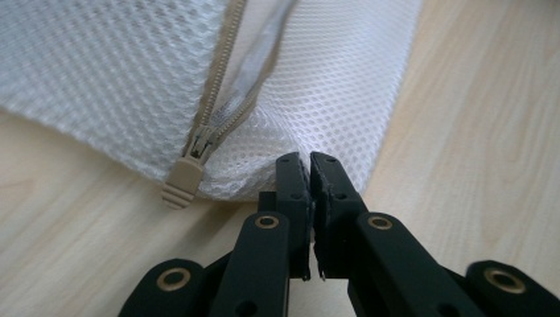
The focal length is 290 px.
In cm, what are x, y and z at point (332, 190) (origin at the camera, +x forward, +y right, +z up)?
(7.7, 1.4, -0.9)

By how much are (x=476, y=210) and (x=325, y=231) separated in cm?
10.5

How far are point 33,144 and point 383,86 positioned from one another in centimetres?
16.4

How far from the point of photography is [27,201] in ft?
0.34

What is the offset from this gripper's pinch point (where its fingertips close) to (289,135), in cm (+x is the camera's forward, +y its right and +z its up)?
(0.2, -0.6, 1.7)

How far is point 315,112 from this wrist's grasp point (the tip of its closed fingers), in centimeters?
3.3

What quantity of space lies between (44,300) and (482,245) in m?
0.18

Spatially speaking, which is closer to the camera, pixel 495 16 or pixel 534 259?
pixel 534 259

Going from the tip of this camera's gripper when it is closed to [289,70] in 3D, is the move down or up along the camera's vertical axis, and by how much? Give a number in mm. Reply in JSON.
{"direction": "up", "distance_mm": 50}

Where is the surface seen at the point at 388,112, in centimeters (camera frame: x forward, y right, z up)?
(15.0, 5.7, 2.4)

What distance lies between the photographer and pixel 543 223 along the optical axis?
14.3 centimetres

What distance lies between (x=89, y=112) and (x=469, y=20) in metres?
0.24

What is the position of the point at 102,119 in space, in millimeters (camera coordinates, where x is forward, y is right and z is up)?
(92, -57, 13)

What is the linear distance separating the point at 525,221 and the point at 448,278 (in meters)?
0.13

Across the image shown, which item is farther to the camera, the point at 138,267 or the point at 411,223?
the point at 411,223

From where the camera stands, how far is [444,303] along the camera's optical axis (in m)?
0.05

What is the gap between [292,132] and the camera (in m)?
0.12

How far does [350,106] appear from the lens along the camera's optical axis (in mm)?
139

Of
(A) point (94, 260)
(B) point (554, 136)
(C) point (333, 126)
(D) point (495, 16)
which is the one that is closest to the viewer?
(A) point (94, 260)

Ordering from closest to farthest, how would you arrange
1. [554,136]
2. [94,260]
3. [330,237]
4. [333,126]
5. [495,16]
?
1. [330,237]
2. [94,260]
3. [333,126]
4. [554,136]
5. [495,16]

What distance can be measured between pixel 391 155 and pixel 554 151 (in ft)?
0.34

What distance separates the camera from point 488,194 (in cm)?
14.4

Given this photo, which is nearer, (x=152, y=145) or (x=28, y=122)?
(x=152, y=145)

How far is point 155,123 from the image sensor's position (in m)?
0.09

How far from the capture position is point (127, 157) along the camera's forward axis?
0.09 meters

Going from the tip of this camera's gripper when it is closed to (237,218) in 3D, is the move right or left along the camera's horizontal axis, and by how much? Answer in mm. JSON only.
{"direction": "left", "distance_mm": 25}

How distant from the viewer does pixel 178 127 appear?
9.2 cm
